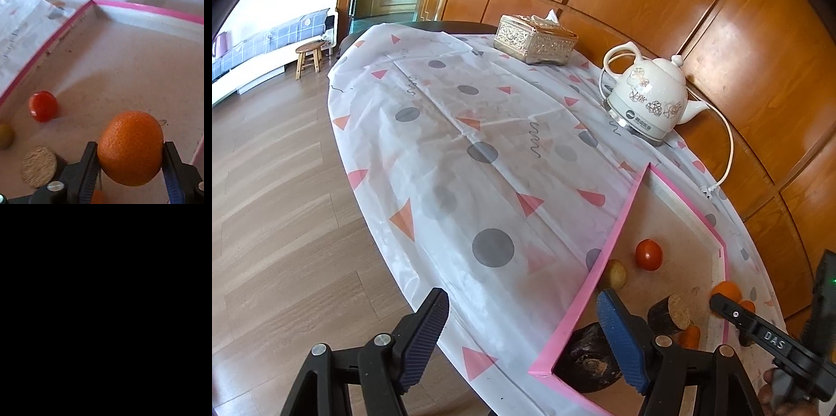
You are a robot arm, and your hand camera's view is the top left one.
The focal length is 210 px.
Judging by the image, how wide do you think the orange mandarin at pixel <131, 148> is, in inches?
1.3
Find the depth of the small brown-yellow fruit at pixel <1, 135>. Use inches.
6.8
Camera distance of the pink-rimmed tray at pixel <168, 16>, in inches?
8.1
